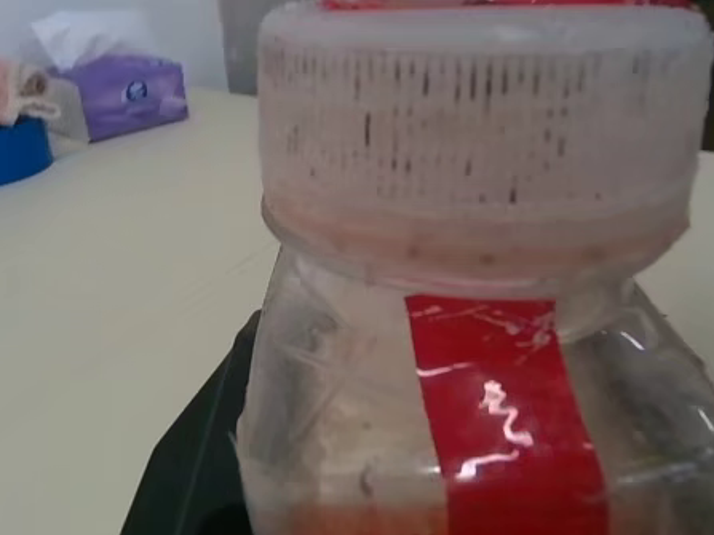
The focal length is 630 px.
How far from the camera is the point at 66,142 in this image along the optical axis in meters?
0.637

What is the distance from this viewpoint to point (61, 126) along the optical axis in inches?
25.30

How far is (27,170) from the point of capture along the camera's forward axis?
547mm

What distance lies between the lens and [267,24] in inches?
2.54

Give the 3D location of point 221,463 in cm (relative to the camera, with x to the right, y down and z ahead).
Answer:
(-1.4, 2.0, 6.4)

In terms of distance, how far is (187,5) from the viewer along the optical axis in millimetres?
824

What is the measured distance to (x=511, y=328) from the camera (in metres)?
0.062

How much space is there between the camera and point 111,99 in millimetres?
638

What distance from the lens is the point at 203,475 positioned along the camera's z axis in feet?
0.210

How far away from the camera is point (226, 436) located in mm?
67
